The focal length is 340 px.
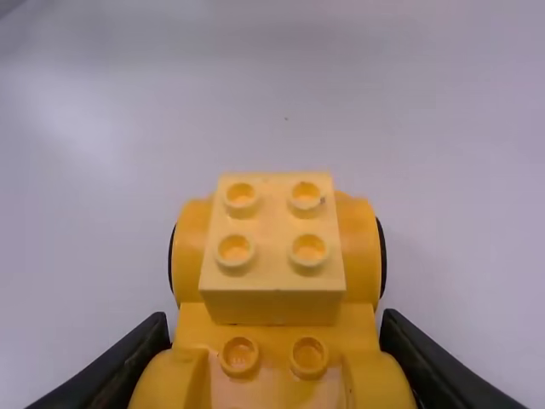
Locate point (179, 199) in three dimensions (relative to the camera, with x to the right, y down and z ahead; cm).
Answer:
(-4.1, -0.4, 14.4)

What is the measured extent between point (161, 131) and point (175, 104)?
24 millimetres

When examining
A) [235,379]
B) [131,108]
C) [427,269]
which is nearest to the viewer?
[235,379]

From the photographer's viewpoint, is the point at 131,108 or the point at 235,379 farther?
the point at 131,108

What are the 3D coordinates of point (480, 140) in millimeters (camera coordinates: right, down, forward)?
(99, -33, 158)

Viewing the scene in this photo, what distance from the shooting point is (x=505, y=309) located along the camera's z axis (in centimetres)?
10.7

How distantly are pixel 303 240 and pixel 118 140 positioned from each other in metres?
0.137

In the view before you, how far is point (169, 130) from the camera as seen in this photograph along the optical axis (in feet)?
0.573

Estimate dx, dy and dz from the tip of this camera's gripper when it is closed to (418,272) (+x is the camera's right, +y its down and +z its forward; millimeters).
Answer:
(50, -12, 22)

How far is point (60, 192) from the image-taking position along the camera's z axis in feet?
0.496

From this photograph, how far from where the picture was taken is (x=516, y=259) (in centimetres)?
11.8

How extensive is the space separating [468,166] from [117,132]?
17.4 cm

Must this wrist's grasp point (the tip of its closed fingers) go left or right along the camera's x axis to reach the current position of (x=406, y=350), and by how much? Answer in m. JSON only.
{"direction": "right", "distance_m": 0.027}

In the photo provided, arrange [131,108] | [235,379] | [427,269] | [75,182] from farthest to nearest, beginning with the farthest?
[131,108]
[75,182]
[427,269]
[235,379]

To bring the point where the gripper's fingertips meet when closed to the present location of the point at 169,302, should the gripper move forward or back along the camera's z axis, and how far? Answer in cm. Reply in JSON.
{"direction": "forward", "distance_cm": 2.1}

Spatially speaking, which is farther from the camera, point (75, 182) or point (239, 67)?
point (239, 67)

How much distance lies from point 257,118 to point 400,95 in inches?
3.15

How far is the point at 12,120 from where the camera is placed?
187 millimetres

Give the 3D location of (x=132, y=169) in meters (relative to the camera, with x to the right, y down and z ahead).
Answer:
(-0.067, -0.018, 0.158)

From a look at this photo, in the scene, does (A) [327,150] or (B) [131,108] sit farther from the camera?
(B) [131,108]

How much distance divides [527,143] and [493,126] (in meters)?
0.017

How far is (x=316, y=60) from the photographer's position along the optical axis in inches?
8.13

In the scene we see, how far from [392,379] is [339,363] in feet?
0.045

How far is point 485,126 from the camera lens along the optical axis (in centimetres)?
16.4

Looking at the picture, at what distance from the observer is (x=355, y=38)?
22.3 cm

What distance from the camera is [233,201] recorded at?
0.086m

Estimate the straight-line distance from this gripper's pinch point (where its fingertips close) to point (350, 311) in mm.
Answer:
23
